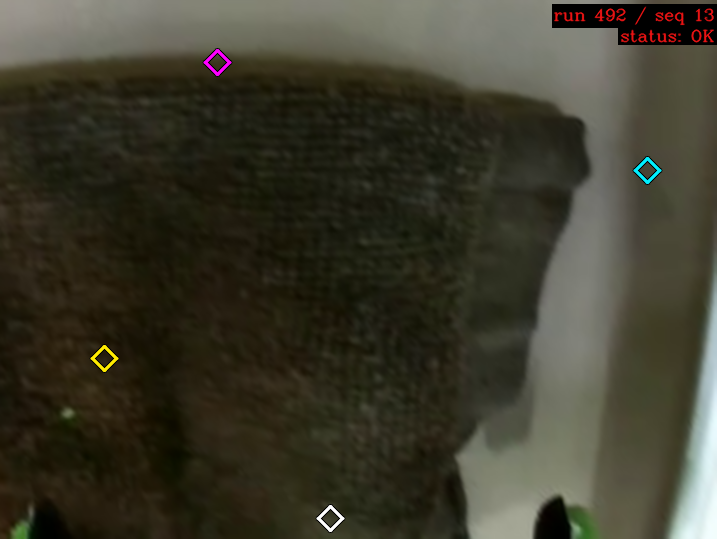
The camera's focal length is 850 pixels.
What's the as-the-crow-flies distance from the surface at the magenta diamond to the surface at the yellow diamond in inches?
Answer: 1.9 inches
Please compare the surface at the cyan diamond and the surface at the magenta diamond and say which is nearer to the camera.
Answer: the surface at the magenta diamond
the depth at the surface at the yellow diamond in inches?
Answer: 5.1 inches
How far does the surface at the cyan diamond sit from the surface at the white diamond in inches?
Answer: 3.2 inches
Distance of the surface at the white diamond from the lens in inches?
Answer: 5.4 inches
